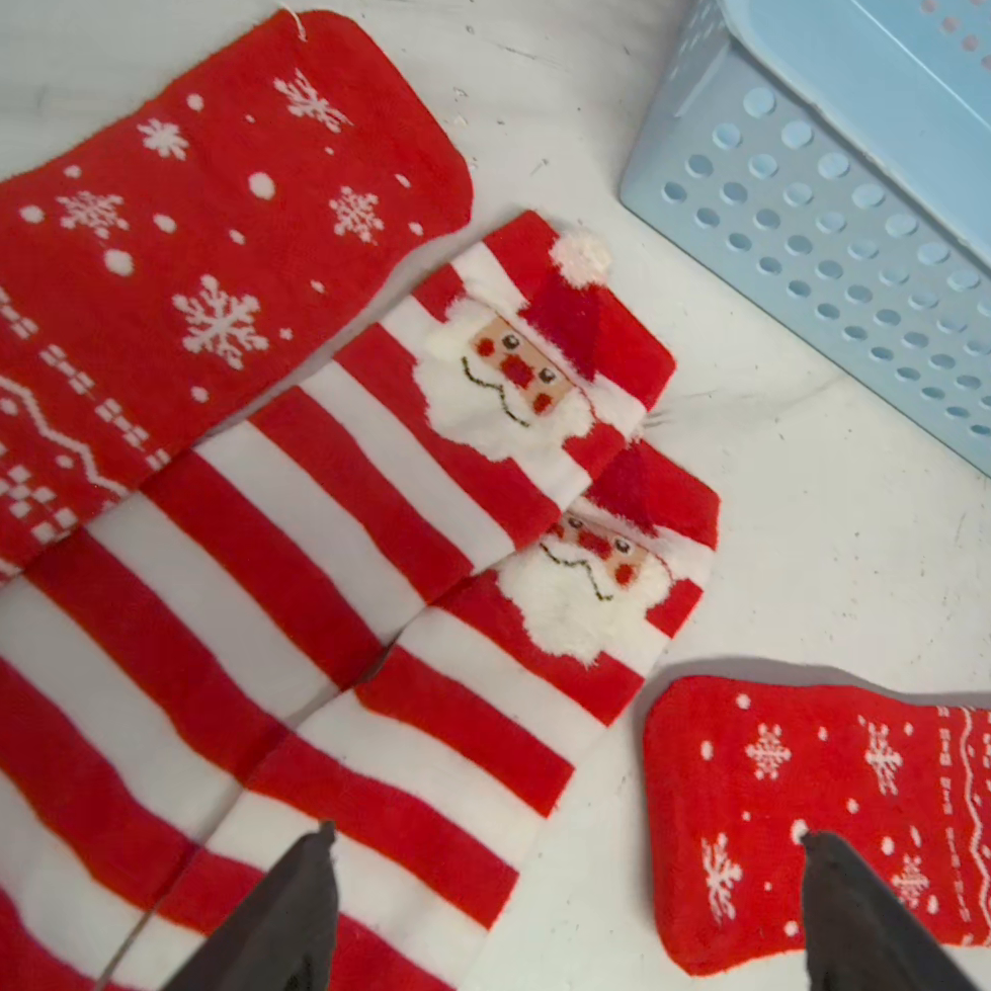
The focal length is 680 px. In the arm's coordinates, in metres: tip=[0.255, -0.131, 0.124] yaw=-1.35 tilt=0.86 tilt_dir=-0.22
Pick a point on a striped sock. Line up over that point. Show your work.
Striped sock: pixel (434, 760)
Where the gripper would land: (418, 794)
Error right in the image ≈ 0.004 m
Error up in the image ≈ 0.007 m
Image right, in the arm's axes = (cos(yaw), sin(yaw)) = (cos(-1.35), sin(-1.35)) = (0.219, -0.976)
Image up, in the arm's axes = (-sin(yaw), cos(yaw)) = (0.976, 0.219)
Move = error right * image right + error up * image up = 0.004 * (0.219, -0.976) + 0.007 * (0.976, 0.219) = (0.008, -0.002) m
Goal = tip + move = (0.255, -0.131) + (0.008, -0.002) = (0.263, -0.133) m
Length of the move = sqrt(0.008^2 + (-0.002)^2) = 0.008 m
Already lined up (within 0.02 m)? 0.008 < 0.02, so yes
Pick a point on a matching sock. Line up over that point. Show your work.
Matching sock: pixel (22, 781)
Where the gripper would land: (418, 794)
Error right in the image ≈ -0.087 m
Error up in the image ≈ 0.006 m
Image right, in the arm's axes = (cos(yaw), sin(yaw)) = (cos(-1.35), sin(-1.35)) = (0.219, -0.976)
Image up, in the arm's axes = (-sin(yaw), cos(yaw)) = (0.976, 0.219)
Move = error right * image right + error up * image up = -0.087 * (0.219, -0.976) + 0.006 * (0.976, 0.219) = (-0.013, 0.086) m
Goal = tip + move = (0.255, -0.131) + (-0.013, 0.086) = (0.242, -0.045) m
Length of the move = sqrt((-0.013)^2 + 0.086^2) = 0.087 m
Already lined up (within 0.02 m)? 0.087 >= 0.02, so no
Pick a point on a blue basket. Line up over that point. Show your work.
Blue basket: pixel (954, 149)
Where the gripper would land: (418, 794)
Error right in the image ≈ 0.262 m
Error up in the image ≈ 0.281 m
Image right, in the arm's axes = (cos(yaw), sin(yaw)) = (cos(-1.35), sin(-1.35)) = (0.219, -0.976)
Image up, in the arm's axes = (-sin(yaw), cos(yaw)) = (0.976, 0.219)
Move = error right * image right + error up * image up = 0.262 * (0.219, -0.976) + 0.281 * (0.976, 0.219) = (0.332, -0.194) m
Goal = tip + move = (0.255, -0.131) + (0.332, -0.194) = (0.587, -0.325) m
Length of the move = sqrt(0.332^2 + (-0.194)^2) = 0.385 m
Already lined up (within 0.02 m)? 0.385 >= 0.02, so no
